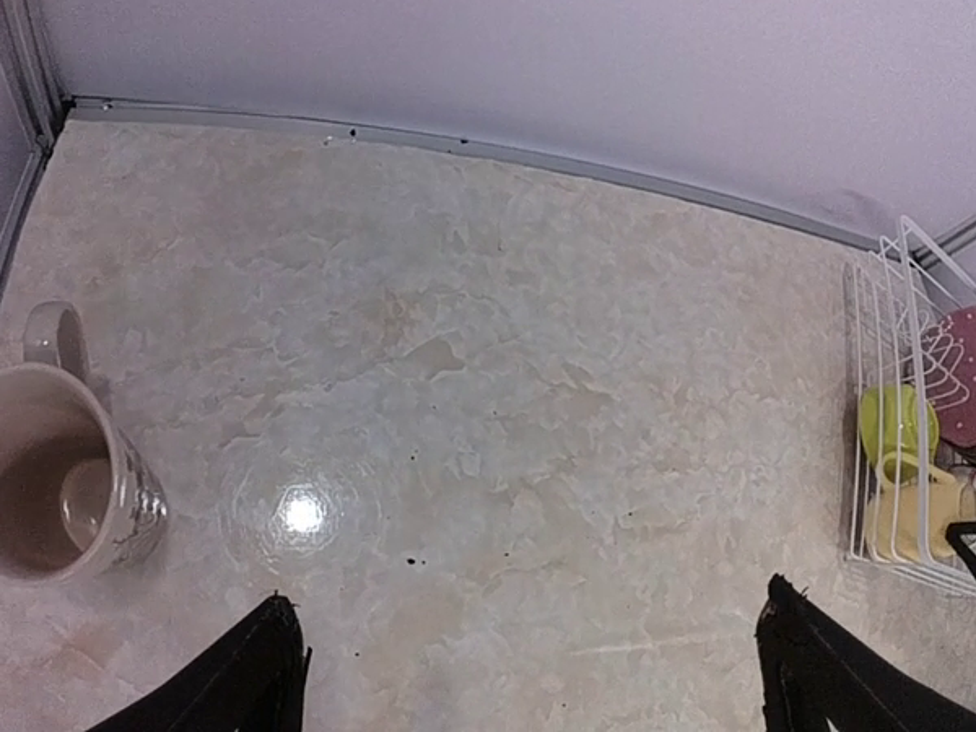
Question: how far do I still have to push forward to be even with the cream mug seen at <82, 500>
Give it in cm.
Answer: approximately 13.8 centimeters

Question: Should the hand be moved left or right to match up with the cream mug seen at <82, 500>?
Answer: left

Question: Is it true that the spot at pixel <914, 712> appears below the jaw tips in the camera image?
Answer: yes

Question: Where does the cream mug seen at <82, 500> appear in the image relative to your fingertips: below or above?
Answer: above

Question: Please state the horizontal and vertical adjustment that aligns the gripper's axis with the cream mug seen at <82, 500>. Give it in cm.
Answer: left 26.7 centimeters; down 11.6 centimeters

